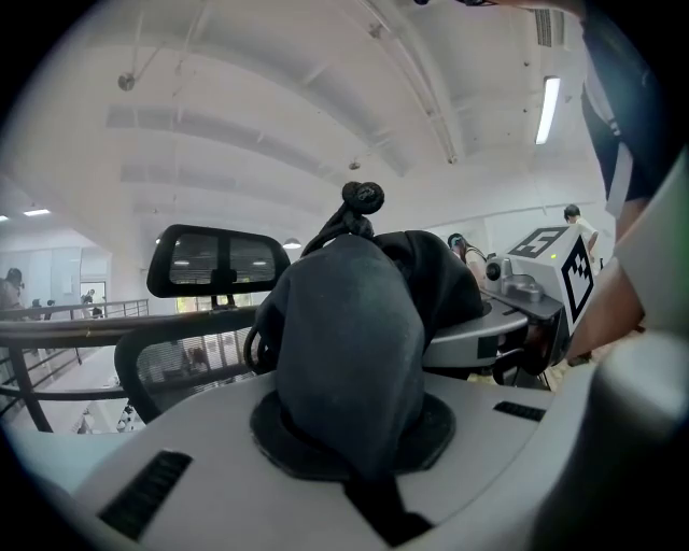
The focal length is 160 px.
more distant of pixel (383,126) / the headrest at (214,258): Pixel (383,126)
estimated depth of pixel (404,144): 2.5 m
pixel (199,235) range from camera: 0.3 m
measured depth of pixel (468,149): 2.1 m
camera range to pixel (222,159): 2.3 m
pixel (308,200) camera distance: 4.1 m
